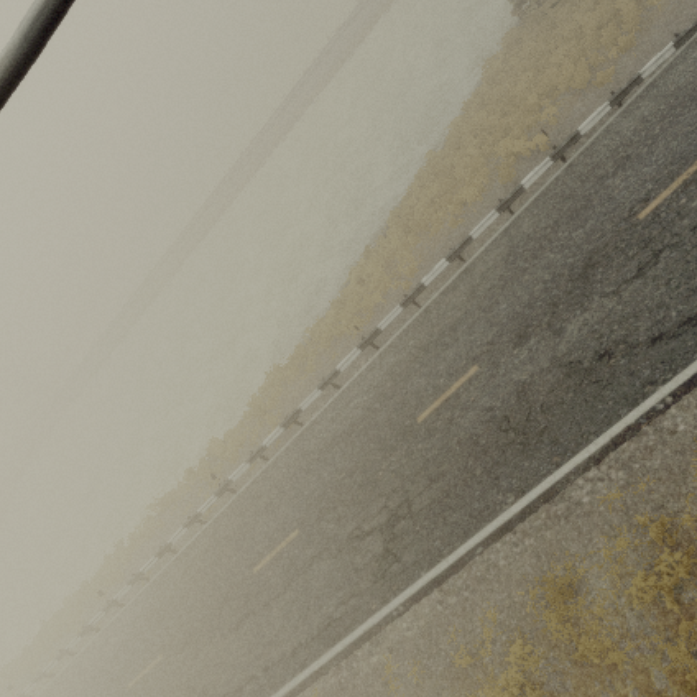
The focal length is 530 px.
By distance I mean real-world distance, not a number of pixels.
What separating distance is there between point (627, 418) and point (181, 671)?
51.1 feet

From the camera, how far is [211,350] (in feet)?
103

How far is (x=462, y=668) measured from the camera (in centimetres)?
1119

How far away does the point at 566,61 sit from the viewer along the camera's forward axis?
17.2 m

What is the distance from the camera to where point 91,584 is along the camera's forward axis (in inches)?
1001

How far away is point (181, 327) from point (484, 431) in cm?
3010

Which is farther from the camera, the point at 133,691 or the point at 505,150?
the point at 133,691

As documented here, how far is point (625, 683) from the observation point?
9207 mm

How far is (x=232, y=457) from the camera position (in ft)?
70.7

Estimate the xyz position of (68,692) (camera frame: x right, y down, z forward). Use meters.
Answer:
(-11.87, 14.41, 22.45)

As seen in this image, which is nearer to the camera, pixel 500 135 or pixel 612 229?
pixel 612 229

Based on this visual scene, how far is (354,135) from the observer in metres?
30.5

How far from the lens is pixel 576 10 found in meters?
18.9

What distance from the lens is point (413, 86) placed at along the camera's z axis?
2749cm

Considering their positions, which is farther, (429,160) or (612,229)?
(429,160)

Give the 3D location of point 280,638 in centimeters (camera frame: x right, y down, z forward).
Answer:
(-194, 793, 1494)

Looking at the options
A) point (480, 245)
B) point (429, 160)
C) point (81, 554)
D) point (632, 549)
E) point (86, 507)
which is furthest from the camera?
point (86, 507)

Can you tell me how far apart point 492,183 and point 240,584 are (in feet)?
51.1

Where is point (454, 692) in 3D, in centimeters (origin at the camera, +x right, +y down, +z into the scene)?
(206, 681, 1109)

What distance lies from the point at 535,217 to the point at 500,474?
7.48 m

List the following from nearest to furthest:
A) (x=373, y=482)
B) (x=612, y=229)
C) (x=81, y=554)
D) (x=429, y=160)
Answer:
(x=612, y=229) → (x=373, y=482) → (x=429, y=160) → (x=81, y=554)

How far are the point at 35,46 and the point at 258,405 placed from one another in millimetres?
20384
